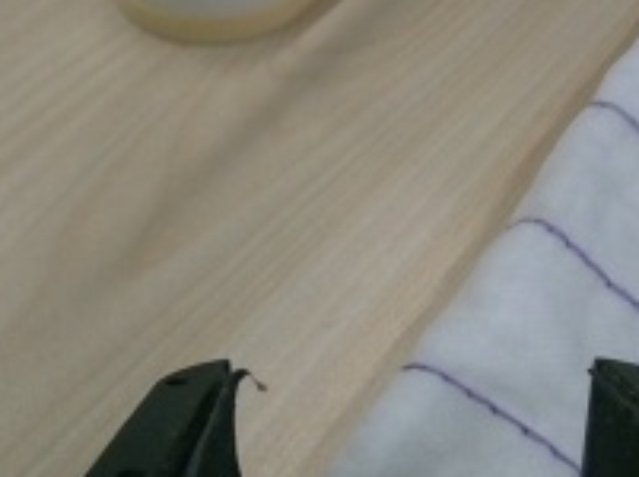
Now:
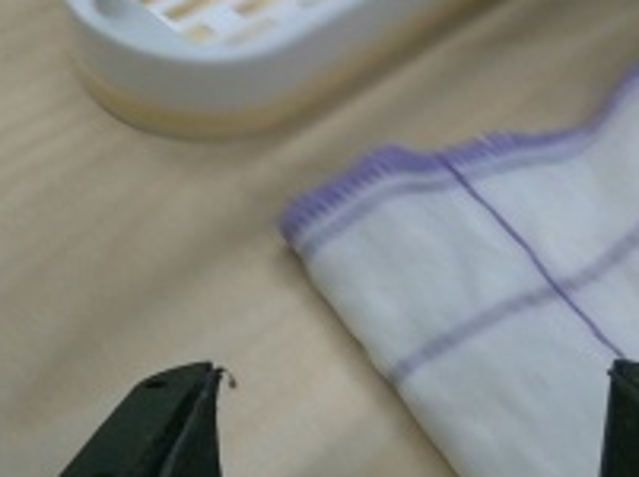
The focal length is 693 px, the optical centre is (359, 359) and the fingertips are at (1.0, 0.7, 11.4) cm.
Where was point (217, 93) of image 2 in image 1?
out of view
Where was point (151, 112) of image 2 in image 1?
[188, 24]
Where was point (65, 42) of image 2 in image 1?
out of view
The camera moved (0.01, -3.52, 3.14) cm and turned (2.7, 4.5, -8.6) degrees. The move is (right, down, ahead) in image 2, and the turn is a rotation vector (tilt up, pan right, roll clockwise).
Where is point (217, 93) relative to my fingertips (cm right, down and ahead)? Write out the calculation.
In image 1: out of view, so can't triangulate
Depth ≈ 16.2 cm
Right of the camera = (x - centre x) × depth / focal length = (217 - 359) × 16.2 / 693 = -3.3 cm
Down from the camera = (y - centre y) × depth / focal length = (93 - 359) × 16.2 / 693 = -6.2 cm
From the fingertips = (right, down, depth) - fingertips = (-3.3, -6.2, 16.2) - (1.0, 0.7, 11.4) = (-4.3, -6.9, 4.8) cm
Between the fingers? no
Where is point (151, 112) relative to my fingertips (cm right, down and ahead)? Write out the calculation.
In image 1: (188, 24)
Lens distortion: small
With the camera's turn undone = (188, 24) rotated by (-2.7, -4.5, 8.6) degrees = (184, 32)
Parallax in y = 32 - 112 = -80 px
Pixels from centre = 32 - 359 = -327 px
Depth = (focal length × move down - pixels from centre × move ahead) / parallax = (693 × (-3.52) - (-327) × 3.14) / (-80) = (-2439.36 - (-1026.78)) / (-80) = -1412.58 / (-80) = 17.7 cm
Right of the camera = (x - centre x) × depth / focal length = (151 - 359) × 17.7 / 693 = -5.3 cm
Down from the camera = (y - centre y) × depth / focal length = (112 - 359) × 17.7 / 693 = -6.3 cm
From the fingertips = (right, down, depth) - fingertips = (-5.3, -6.3, 17.7) - (1.0, 0.7, 11.4) = (-6.3, -7.0, 6.3) cm
Between the fingers? no
